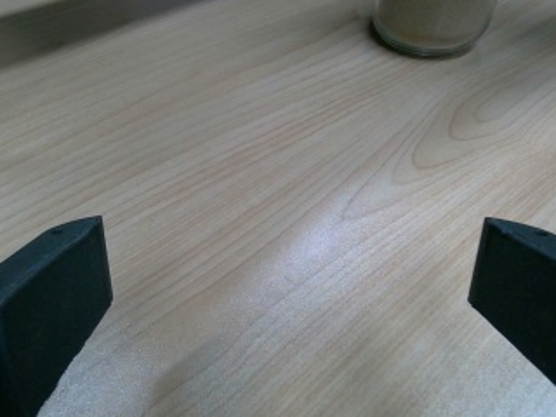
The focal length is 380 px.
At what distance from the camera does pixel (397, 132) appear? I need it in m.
0.147 m
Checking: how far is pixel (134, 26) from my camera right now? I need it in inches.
8.0 in
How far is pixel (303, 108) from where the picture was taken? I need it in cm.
15.6 cm
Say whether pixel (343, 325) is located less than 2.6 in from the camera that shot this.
no
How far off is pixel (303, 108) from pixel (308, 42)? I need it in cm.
6.0 cm
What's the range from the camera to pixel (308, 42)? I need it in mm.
196 mm
